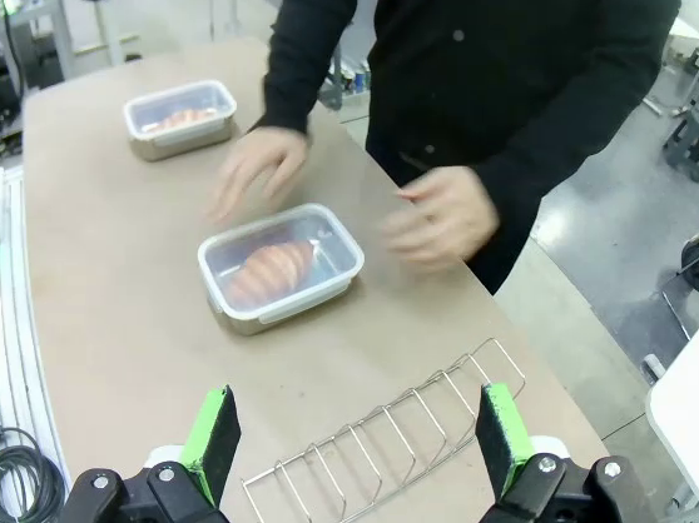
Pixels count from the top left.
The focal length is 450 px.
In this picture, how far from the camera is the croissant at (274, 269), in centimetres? About 56.2 cm.
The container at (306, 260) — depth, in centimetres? It's 59.7 cm away.
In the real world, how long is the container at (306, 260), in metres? About 0.197 m.
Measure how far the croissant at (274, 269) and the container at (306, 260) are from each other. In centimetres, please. ~5.3 cm
